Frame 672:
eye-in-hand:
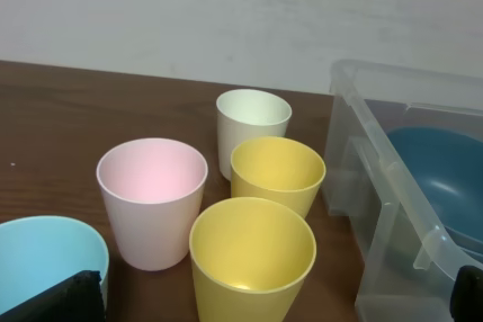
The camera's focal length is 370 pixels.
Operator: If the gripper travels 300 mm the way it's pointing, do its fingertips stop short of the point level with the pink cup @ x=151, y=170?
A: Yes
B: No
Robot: B
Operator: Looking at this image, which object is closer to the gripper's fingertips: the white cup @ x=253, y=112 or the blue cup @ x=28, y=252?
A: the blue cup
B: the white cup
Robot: A
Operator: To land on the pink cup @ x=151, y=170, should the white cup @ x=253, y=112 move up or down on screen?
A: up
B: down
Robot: B
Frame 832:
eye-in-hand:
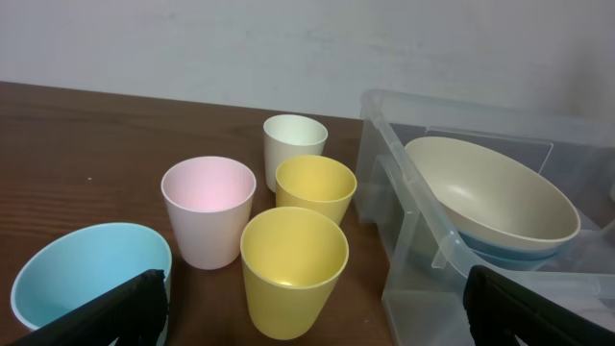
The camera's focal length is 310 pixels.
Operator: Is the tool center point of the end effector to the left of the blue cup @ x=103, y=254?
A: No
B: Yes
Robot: A
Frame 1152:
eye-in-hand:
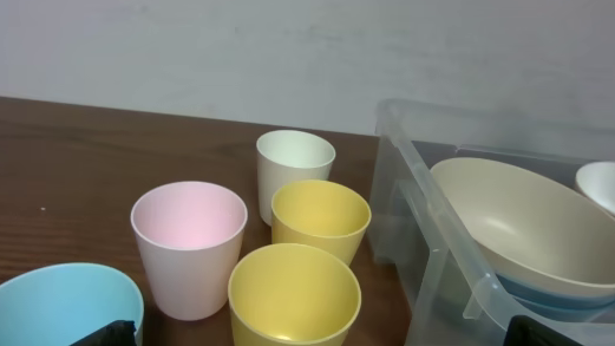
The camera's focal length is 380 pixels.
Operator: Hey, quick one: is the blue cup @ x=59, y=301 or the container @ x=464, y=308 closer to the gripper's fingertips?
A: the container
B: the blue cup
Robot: A
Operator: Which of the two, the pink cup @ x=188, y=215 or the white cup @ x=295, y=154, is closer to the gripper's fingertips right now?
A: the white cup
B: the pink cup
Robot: B
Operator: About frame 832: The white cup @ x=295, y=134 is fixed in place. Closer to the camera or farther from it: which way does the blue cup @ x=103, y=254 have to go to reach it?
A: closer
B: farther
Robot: B
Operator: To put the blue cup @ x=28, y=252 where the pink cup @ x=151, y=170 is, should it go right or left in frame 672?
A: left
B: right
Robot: B
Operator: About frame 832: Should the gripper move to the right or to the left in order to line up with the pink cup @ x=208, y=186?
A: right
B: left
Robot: B
